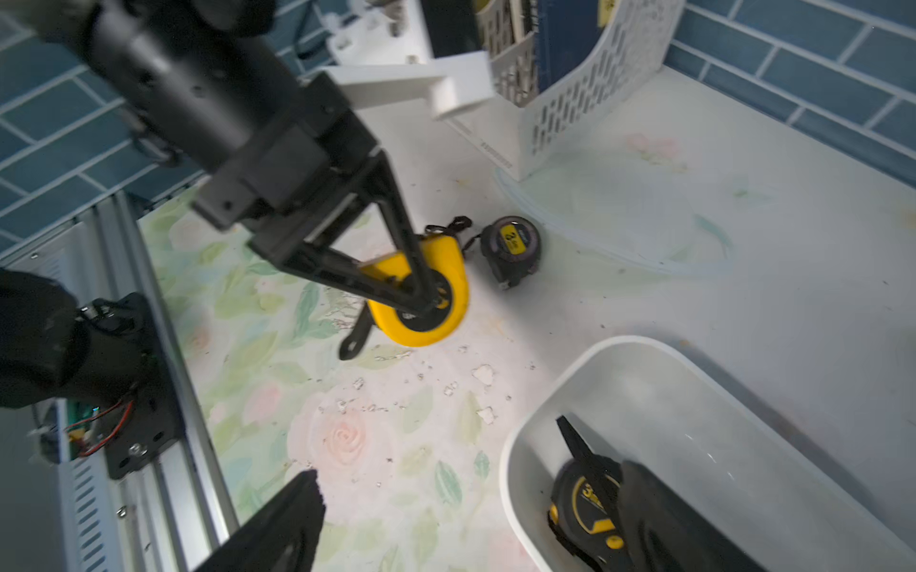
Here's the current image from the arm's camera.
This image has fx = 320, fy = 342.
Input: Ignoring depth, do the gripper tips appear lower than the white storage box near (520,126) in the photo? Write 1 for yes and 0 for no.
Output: 1
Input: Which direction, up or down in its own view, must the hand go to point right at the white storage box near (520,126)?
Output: up
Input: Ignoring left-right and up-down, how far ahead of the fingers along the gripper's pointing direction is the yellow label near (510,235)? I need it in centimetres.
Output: 25.6
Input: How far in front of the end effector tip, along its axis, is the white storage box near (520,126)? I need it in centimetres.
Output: 31.1
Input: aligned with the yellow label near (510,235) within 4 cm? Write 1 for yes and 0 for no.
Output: 0
